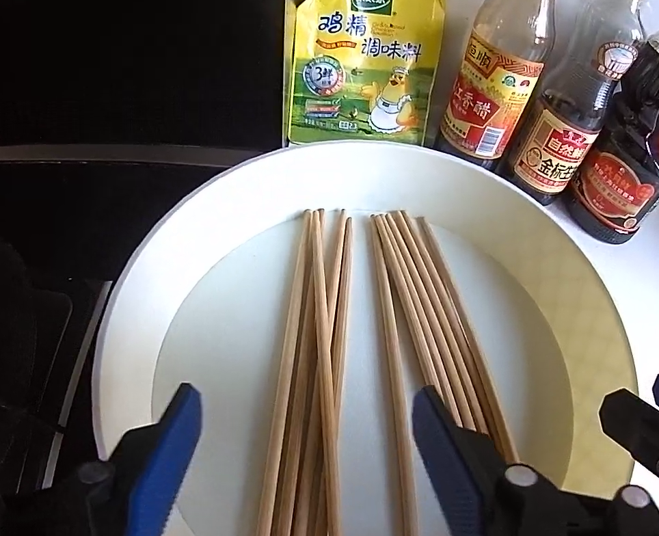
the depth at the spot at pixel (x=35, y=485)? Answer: Close to 18.4 cm.
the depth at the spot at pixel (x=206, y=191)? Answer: Close to 22.7 cm.
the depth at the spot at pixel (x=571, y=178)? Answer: Close to 36.3 cm.
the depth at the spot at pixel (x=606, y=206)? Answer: Close to 33.1 cm.
